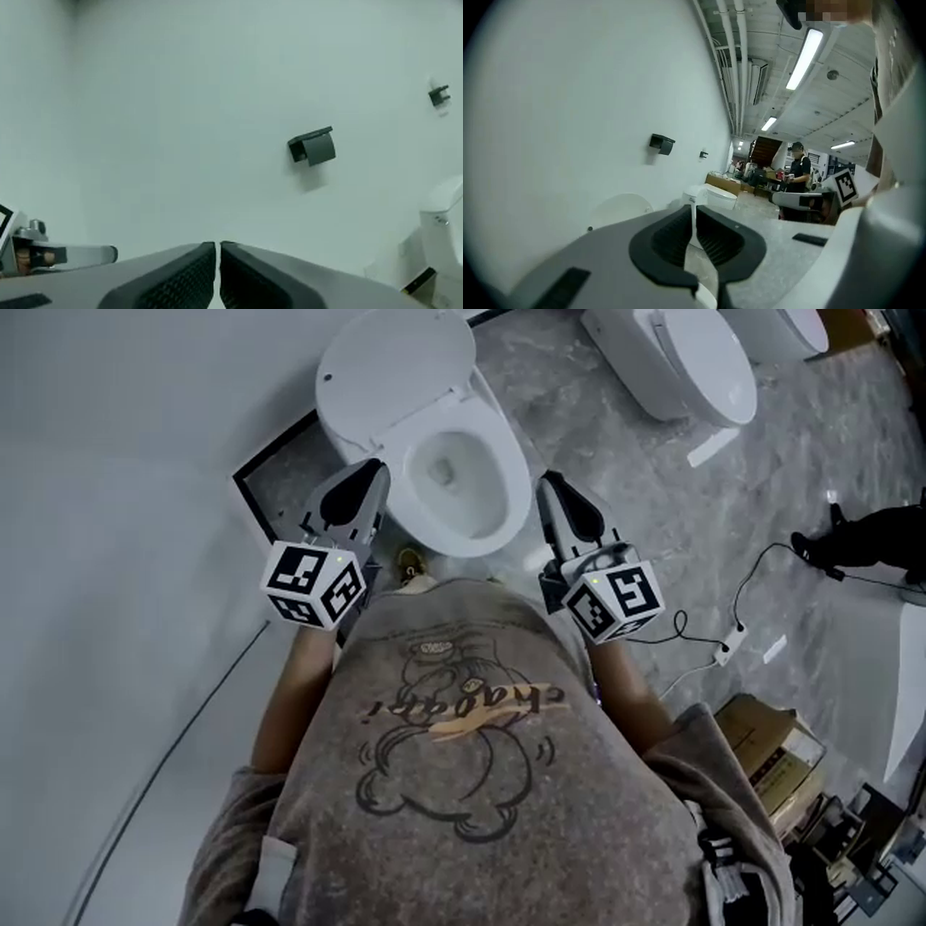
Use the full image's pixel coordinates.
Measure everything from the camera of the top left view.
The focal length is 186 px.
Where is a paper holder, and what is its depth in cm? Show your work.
Pixel: (313, 145)
Opposite edges: (291, 155), (333, 142)
Span in pixels = sqrt((333 - 291)^2 + (155 - 142)^2) = 44 px
Real span ≈ 17.9 cm
Depth = focal length * real span / span in pixels = 186 * 17.9 / 44 = 75.7 cm
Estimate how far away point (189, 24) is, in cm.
95.6
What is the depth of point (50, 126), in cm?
77.3
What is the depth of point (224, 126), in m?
0.83
